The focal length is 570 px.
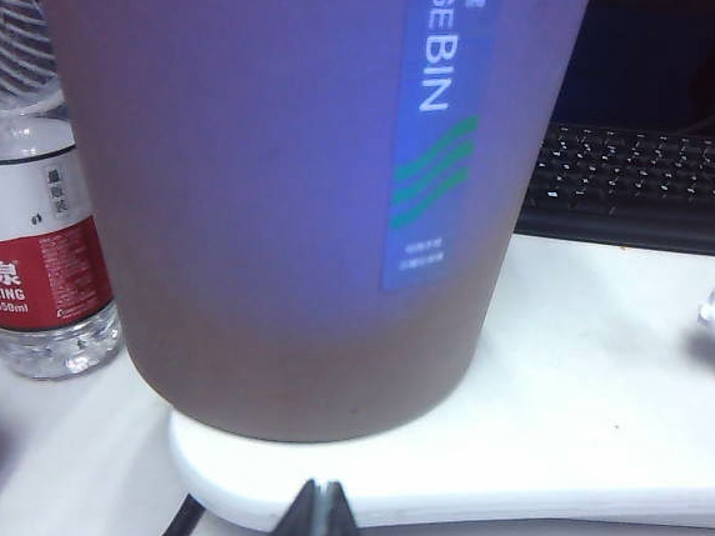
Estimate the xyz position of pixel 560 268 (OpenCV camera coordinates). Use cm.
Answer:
(12.7, 0.0, 35.2)

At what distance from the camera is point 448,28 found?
138mm

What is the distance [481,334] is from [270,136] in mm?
181

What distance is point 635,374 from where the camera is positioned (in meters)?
0.272

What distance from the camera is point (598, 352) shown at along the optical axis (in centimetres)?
28.3

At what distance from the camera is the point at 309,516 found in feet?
0.280

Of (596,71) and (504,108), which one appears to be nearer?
(504,108)

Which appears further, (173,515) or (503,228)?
(173,515)

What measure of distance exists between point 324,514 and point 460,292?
127 mm

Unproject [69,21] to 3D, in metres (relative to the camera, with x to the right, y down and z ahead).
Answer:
(-0.075, -0.064, 0.150)

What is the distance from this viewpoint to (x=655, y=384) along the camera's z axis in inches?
10.50

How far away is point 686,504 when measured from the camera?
21.8 centimetres

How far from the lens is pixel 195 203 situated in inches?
6.48

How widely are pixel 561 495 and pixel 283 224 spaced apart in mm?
148

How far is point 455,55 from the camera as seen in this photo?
5.64 inches

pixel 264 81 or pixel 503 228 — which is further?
pixel 503 228

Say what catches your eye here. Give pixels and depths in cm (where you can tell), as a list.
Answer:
- water bottle (36, 246)
- trash can (294, 198): 15.9 cm

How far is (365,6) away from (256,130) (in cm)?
4.1
